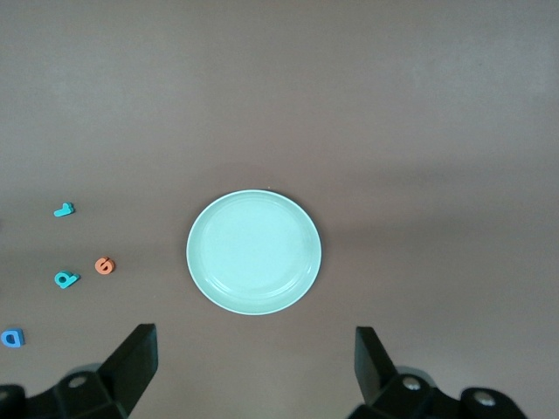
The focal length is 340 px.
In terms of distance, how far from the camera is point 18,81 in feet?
1.484

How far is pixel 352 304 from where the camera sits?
0.538 meters

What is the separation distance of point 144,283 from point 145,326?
42.0cm

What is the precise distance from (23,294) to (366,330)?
597mm

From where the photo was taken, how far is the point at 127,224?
1.653ft

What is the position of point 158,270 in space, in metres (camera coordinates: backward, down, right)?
(-0.523, 0.092, -0.191)

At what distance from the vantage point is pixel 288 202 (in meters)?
0.476

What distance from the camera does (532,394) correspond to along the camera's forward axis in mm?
582

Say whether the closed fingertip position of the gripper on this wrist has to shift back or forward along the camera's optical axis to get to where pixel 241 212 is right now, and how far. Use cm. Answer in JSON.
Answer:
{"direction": "forward", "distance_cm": 33.1}

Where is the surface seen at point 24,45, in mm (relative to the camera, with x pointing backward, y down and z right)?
(-442, -218, -338)

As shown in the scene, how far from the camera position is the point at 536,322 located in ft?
1.806

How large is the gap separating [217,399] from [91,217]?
0.371 meters

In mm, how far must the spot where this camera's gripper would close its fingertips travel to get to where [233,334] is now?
419

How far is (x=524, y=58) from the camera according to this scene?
45.3 centimetres

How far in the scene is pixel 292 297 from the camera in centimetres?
50.8

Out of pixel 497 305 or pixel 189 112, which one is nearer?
pixel 189 112

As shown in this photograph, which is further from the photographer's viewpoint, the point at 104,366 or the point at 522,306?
the point at 522,306

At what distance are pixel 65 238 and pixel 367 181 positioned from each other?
461mm

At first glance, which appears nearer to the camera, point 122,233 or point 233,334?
point 122,233

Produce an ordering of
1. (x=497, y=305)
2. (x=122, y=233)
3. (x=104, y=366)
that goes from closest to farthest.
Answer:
(x=104, y=366), (x=122, y=233), (x=497, y=305)

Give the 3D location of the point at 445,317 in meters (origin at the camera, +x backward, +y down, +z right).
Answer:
(-0.545, 0.173, 0.265)

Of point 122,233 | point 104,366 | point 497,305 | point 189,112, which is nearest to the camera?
point 104,366

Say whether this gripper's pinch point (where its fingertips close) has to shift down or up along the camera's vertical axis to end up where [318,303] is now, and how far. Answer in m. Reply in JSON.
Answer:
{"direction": "down", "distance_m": 0.087}

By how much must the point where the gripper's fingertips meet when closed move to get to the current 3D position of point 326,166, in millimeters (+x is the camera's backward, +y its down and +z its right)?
(-322, -124, 75)

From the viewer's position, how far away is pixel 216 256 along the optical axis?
50.8 centimetres

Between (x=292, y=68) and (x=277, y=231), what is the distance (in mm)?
229

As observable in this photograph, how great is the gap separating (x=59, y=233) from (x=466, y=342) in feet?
2.200
